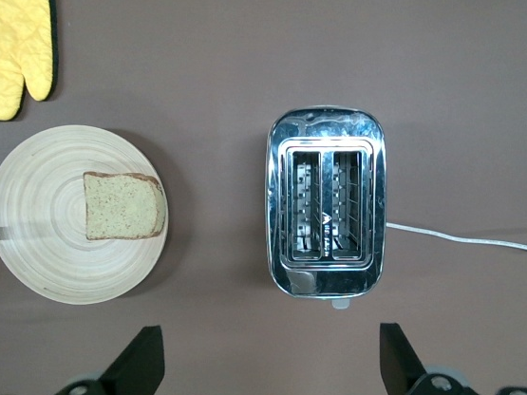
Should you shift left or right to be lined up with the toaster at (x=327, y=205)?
right
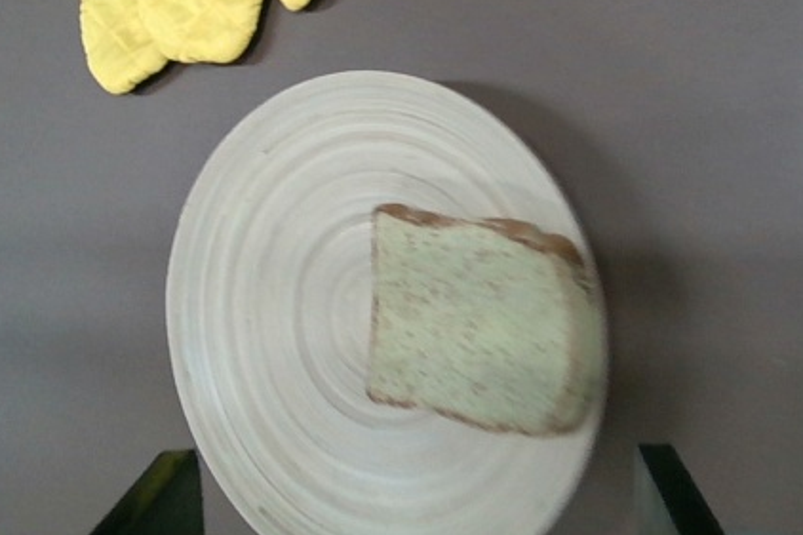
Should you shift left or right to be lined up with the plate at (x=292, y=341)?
left
